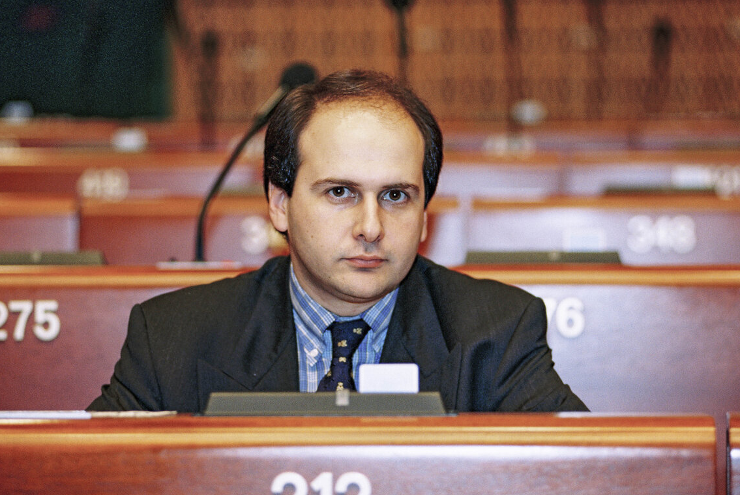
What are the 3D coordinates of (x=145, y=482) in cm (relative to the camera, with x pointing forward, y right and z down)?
(156, -19, 20)

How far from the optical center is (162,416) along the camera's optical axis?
173cm

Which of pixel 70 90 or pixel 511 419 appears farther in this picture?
pixel 70 90

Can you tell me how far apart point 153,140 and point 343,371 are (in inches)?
296

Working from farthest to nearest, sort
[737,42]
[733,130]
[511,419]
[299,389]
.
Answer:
1. [737,42]
2. [733,130]
3. [299,389]
4. [511,419]

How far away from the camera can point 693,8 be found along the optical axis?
47.8ft

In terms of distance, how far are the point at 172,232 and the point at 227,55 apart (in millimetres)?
9653

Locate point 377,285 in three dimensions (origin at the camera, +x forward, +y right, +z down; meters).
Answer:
(2.94, 0.01, 0.06)

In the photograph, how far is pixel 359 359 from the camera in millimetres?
3220

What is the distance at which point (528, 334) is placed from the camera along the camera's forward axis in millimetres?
3028

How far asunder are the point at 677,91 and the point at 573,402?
11931mm

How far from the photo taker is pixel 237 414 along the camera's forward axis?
1756 mm

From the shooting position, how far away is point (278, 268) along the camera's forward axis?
342 centimetres

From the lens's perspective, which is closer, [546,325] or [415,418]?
[415,418]

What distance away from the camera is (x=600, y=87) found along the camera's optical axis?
46.6 ft

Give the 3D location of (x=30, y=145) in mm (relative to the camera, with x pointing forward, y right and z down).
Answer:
(10429, -1962, -588)

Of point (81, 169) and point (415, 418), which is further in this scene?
point (81, 169)

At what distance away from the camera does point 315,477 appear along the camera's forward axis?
5.10ft

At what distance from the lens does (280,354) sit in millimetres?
3097

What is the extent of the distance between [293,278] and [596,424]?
5.97ft

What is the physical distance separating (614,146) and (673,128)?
520 mm

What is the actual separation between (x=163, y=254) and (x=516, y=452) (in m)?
3.76

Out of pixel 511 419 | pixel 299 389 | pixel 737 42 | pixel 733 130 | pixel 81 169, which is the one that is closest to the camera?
pixel 511 419
